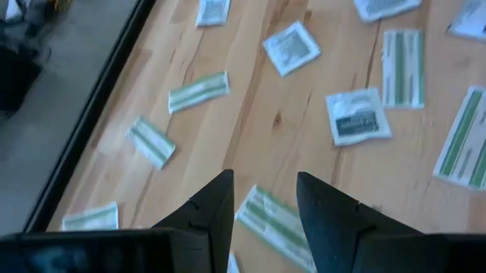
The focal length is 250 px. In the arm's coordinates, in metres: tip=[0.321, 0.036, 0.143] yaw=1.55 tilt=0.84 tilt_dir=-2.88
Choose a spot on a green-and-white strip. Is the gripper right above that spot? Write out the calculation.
Green-and-white strip: pixel (270, 222)
Spot straight below the gripper: (300, 219)
Offset right in the picture ≈ -0.028 m
Offset up in the picture ≈ -0.002 m
Picture right, in the arm's axes = (cos(yaw), sin(yaw)) = (cos(1.55), sin(1.55)) = (0.021, 1.000)
Picture up, in the arm's axes = (-sin(yaw), cos(yaw)) = (-1.000, 0.021)
Move = offset right × picture right + offset up × picture up = -0.028 × (0.021, 1.000) + (-0.002) × (-1.000, 0.021) = (0.001, -0.028) m
New position = tip + move = (0.321, 0.036) + (0.001, -0.028) = (0.322, 0.008) m
Distance to move = √(0.001² + (-0.028)²) = 0.028 m
Lined up (within 0.02 m)? 0.028 ≥ 0.02, so no
